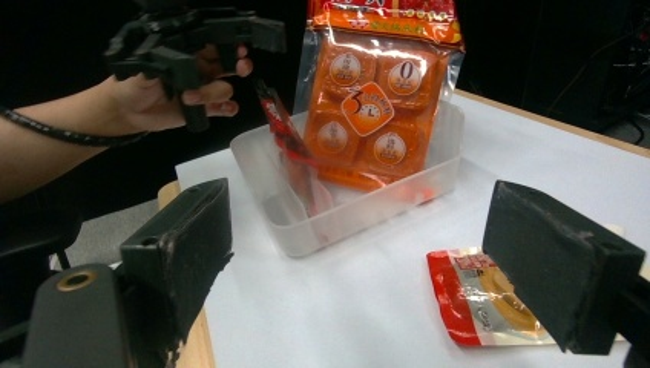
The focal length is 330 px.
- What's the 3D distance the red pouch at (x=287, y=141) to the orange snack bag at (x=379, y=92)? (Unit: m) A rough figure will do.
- 0.13m
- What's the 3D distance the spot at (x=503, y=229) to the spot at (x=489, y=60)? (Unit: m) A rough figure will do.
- 1.71m
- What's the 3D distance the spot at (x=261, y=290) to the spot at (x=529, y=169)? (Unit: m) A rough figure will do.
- 0.34m
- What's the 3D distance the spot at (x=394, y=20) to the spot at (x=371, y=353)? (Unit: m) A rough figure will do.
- 0.33m
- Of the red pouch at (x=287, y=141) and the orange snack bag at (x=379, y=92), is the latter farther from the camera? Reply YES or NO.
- YES
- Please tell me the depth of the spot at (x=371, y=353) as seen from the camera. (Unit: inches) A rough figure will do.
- 10in
